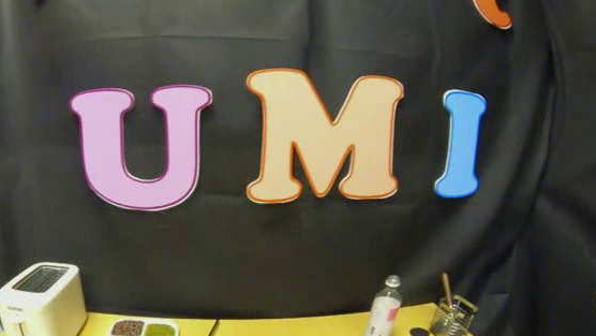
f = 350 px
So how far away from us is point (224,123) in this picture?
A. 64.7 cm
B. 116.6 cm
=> A.
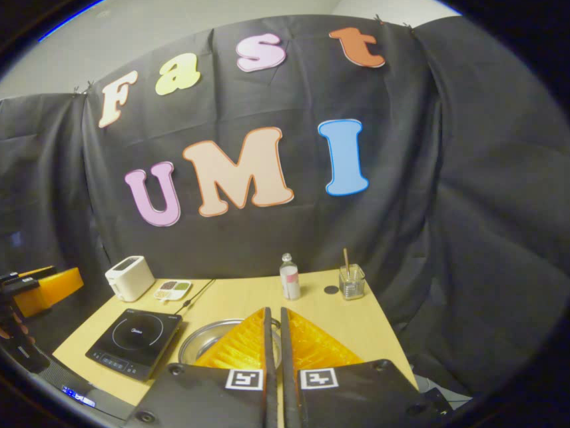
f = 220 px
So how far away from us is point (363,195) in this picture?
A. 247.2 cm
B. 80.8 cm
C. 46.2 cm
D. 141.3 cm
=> B.
